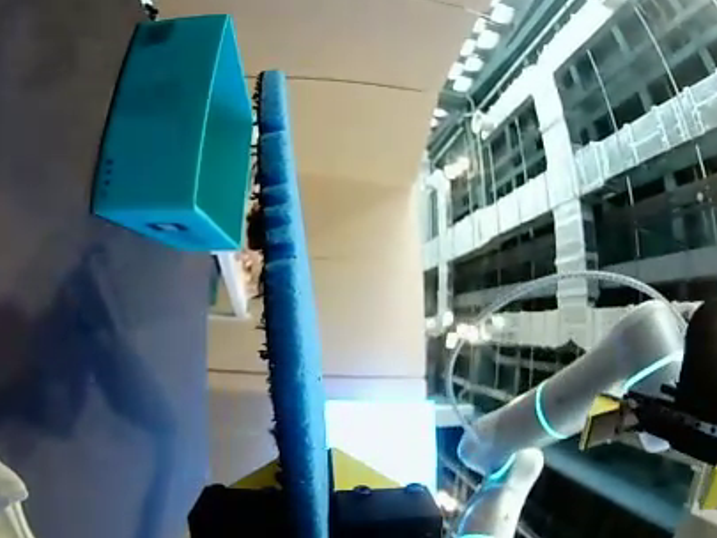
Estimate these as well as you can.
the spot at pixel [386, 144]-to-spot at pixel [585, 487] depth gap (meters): 0.98
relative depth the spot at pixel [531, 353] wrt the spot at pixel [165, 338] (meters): 4.73
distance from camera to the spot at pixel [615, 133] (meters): 3.41
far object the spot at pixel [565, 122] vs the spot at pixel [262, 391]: spot at pixel [565, 122]
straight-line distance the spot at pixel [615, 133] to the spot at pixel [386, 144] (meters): 2.98
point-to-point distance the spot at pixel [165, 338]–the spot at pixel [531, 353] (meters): 5.79
